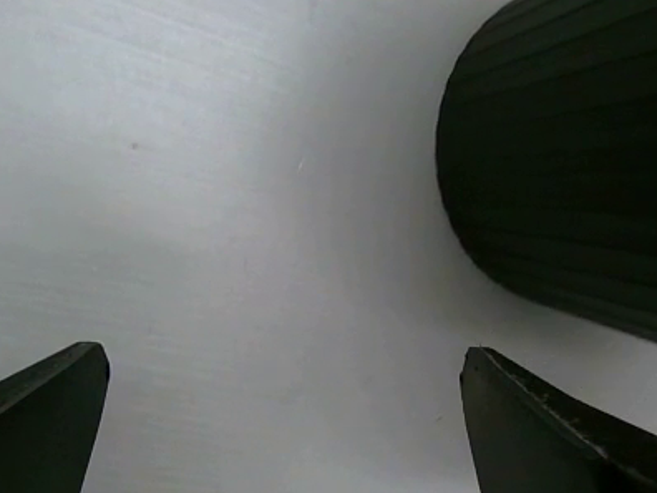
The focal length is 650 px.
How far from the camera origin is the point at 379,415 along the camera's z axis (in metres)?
0.359

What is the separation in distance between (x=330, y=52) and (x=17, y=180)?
0.161m

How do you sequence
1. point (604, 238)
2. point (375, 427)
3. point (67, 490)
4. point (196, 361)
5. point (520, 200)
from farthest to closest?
1. point (375, 427)
2. point (196, 361)
3. point (520, 200)
4. point (604, 238)
5. point (67, 490)

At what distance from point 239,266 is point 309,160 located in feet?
0.210

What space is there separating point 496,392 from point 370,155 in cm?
23.5

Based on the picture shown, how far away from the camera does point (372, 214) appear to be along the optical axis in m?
0.348

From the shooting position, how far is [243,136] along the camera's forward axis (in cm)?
31.8

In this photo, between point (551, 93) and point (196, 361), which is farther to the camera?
point (196, 361)

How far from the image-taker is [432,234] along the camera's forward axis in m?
0.363

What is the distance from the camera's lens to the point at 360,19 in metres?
0.337

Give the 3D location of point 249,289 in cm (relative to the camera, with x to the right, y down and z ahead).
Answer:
(-4.0, 2.2, 32.5)

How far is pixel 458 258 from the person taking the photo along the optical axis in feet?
1.215

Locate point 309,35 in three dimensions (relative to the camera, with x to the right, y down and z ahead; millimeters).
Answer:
(-10, -103, 327)

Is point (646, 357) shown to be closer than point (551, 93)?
No

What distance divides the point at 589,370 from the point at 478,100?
19.9 cm

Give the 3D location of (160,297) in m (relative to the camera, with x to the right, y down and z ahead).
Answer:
(-0.081, 0.025, 0.308)

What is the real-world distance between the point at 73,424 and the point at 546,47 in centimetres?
23.8

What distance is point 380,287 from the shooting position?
35.3cm

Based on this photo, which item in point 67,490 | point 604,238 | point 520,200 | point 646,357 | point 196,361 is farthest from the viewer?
point 646,357

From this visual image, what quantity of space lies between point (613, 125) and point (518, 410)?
15.6cm

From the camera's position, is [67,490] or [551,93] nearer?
[67,490]

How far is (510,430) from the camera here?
0.373 ft

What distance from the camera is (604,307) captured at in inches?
11.05
